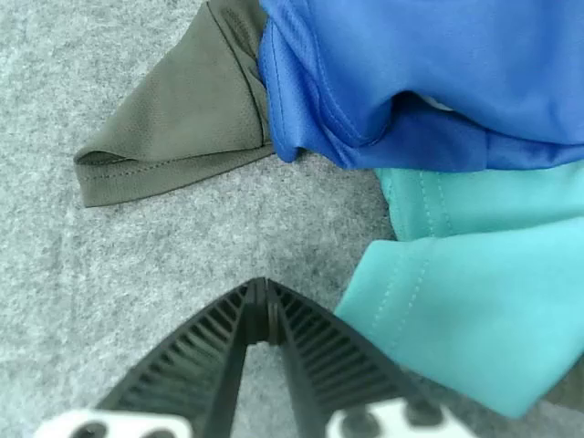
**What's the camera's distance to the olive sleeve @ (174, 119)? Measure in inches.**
Around 7.0 in.

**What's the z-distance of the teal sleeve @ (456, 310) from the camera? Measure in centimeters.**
Around 11.2 cm.

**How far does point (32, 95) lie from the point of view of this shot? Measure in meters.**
I'd estimate 0.184 m.

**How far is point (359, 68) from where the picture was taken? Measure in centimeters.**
It's about 12.2 cm away.

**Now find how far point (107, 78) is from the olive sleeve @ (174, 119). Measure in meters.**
roughly 0.039 m

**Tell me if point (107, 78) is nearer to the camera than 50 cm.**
yes

